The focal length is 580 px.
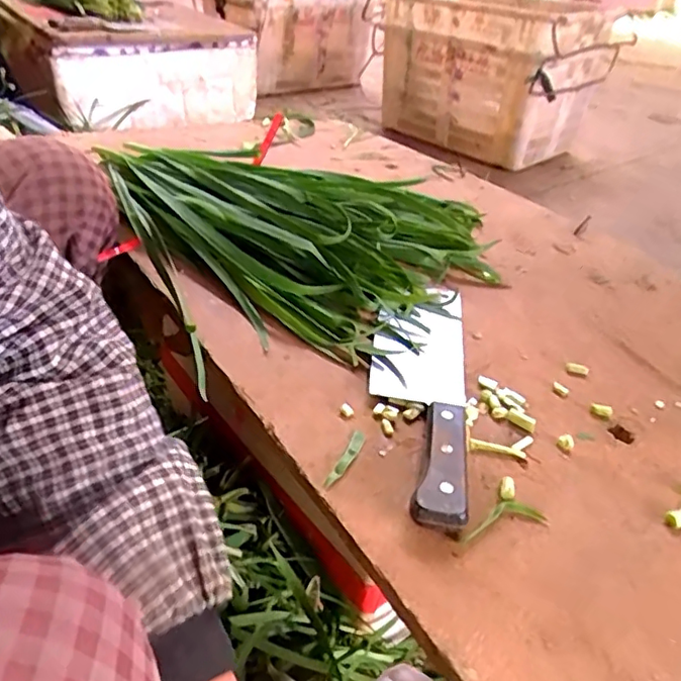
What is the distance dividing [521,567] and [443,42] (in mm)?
2569

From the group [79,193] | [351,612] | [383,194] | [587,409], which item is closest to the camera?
[587,409]

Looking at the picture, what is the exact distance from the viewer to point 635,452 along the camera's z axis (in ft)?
1.316

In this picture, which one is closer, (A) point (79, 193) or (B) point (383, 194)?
(A) point (79, 193)

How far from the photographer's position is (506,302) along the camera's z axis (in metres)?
0.561

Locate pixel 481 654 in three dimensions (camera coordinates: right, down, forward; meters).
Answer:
(0.068, 0.151, 0.280)

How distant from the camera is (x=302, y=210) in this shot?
1.914 feet

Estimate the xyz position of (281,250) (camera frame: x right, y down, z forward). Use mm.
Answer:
(-55, -84, 544)

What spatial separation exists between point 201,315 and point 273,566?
25.2cm

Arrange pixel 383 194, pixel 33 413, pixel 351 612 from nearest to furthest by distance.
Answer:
pixel 33 413, pixel 351 612, pixel 383 194

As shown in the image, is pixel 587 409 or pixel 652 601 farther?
pixel 587 409

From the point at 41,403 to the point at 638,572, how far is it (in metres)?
0.322

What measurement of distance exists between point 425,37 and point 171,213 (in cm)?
232.7

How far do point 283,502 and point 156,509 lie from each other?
36.2 cm

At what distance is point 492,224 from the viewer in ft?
2.338

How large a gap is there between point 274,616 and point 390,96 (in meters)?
2.561

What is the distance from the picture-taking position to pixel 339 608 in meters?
0.563

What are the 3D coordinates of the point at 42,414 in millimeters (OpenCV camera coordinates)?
(-133, 33, 260)

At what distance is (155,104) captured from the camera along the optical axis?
1.461 m

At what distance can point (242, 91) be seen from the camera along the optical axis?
1625mm

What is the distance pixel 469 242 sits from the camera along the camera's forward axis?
1.984 ft

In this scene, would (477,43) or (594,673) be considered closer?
(594,673)

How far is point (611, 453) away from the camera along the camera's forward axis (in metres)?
0.400
